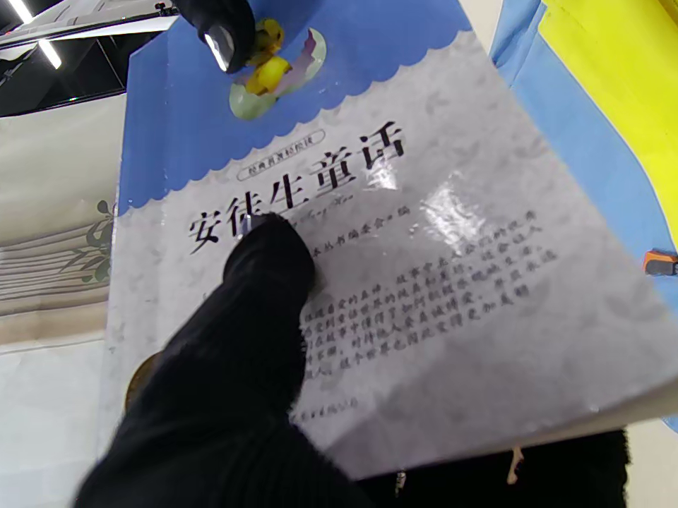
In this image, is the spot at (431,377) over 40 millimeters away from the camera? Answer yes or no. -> Yes.
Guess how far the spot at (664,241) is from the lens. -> 221 millimeters.
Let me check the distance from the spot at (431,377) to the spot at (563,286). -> 33 millimeters.
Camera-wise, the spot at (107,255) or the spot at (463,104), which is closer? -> The spot at (463,104).
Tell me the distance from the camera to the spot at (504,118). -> 100 millimeters.
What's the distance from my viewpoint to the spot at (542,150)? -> 91 millimeters.
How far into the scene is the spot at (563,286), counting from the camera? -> 76 millimeters.
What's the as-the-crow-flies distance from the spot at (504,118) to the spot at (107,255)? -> 844 millimeters.
